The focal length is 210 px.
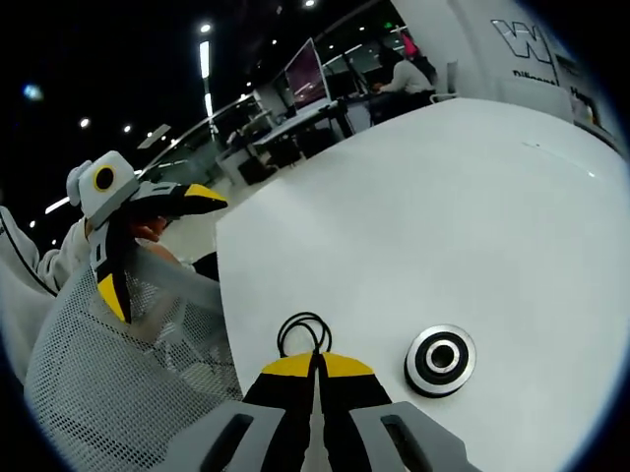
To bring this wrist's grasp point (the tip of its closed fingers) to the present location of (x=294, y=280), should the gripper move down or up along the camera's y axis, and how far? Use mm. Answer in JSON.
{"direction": "up", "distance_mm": 30}

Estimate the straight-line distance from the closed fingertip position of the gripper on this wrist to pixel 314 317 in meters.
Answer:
0.042

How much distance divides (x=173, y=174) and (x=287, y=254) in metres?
5.623

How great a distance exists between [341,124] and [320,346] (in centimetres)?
76.3

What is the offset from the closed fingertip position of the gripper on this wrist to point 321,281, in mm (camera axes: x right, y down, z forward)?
(0, -32, 68)

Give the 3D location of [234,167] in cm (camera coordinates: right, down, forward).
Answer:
(-145.5, -145.1, 324.6)

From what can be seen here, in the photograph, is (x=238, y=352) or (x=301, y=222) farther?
(x=301, y=222)

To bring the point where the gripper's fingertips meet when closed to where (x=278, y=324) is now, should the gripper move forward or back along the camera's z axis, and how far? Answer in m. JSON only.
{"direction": "forward", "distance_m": 0.052}

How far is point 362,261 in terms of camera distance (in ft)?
0.627

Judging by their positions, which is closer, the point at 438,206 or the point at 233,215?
the point at 438,206

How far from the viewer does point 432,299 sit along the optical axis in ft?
0.439

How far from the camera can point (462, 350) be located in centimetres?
8.3

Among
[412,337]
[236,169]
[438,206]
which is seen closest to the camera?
[412,337]

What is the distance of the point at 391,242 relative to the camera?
19.3cm

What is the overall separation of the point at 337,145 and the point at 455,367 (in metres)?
0.577

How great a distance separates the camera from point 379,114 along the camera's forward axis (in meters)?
1.647

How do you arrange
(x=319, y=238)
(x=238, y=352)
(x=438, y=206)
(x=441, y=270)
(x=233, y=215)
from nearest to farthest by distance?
(x=441, y=270), (x=238, y=352), (x=438, y=206), (x=319, y=238), (x=233, y=215)

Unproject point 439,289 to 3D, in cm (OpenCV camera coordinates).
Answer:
(9.2, 3.0, 13.6)

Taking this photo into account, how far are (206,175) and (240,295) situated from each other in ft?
17.707

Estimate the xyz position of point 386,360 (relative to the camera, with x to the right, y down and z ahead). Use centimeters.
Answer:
(4.5, 7.3, 11.8)

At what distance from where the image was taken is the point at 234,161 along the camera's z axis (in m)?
3.192

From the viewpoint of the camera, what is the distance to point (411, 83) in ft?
4.345

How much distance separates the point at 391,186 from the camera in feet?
0.865

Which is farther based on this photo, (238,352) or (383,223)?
(383,223)

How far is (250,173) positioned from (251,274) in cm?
357.3

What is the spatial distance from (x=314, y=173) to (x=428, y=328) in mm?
381

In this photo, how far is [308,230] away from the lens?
0.267 meters
